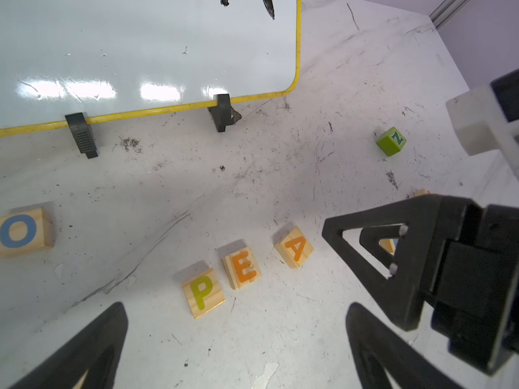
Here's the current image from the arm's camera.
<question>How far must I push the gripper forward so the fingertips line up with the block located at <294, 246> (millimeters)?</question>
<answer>120mm</answer>
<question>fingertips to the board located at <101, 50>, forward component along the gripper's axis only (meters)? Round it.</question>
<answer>0.16m</answer>
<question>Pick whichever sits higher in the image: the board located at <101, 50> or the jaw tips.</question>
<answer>the board located at <101, 50></answer>
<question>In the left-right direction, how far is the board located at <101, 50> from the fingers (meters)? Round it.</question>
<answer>0.12m to the left</answer>
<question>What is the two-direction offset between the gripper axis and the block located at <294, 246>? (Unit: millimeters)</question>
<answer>58mm to the right and 65mm down</answer>
